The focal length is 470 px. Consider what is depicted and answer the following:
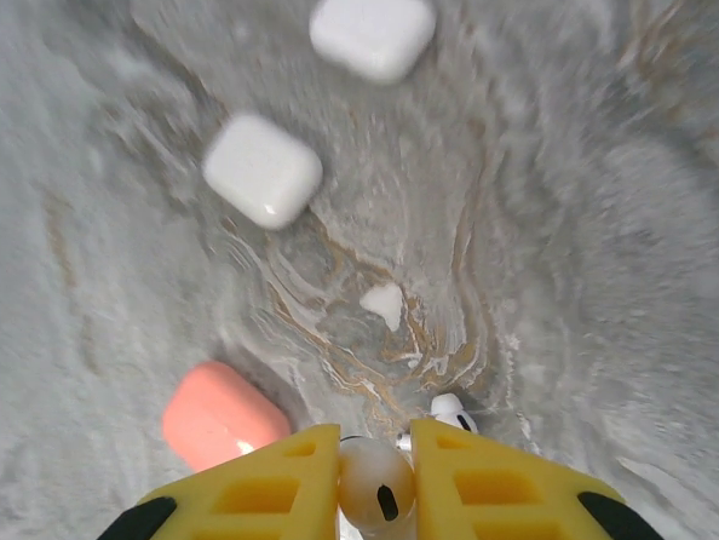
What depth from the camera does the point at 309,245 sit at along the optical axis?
0.754ft

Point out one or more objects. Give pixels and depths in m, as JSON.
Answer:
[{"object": "white earbud", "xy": [377, 489], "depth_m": 0.080}, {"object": "table", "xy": [611, 277], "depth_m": 0.185}]

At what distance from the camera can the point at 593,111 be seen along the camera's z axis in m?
0.199

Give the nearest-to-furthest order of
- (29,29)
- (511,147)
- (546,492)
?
(546,492)
(511,147)
(29,29)

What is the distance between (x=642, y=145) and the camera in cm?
19.0

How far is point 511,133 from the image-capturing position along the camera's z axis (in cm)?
20.9

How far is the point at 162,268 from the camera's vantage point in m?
0.255

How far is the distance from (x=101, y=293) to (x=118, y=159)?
8.0 cm

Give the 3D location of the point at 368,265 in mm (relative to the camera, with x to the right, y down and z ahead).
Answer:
(4, -2, 219)

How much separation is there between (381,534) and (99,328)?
0.753 ft

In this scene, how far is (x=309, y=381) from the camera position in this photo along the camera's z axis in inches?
8.55

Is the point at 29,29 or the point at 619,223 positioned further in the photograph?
the point at 29,29

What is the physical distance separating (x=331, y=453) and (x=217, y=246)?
187 millimetres

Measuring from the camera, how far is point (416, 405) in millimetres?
200

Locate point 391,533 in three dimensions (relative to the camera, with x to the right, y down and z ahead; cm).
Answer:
(0.6, 4.7, 8.4)

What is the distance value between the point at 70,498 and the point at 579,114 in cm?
30.9

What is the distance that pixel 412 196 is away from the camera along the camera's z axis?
0.218 m

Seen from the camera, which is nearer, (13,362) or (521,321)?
(521,321)
